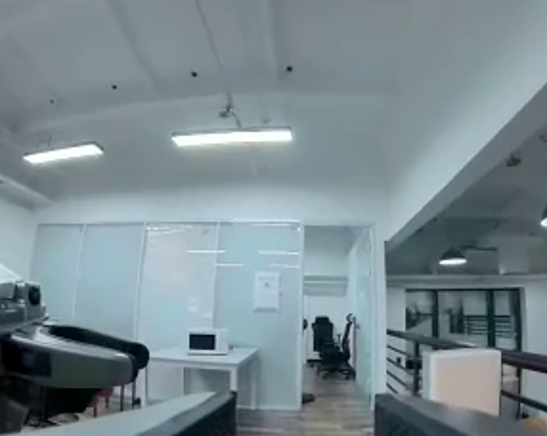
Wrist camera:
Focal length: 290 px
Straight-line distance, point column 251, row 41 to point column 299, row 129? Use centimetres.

128

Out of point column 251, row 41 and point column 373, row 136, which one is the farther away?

point column 373, row 136

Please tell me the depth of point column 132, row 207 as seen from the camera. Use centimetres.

400

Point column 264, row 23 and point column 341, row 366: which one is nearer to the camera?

point column 264, row 23

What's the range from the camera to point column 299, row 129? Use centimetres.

364

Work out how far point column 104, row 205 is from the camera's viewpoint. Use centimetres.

408

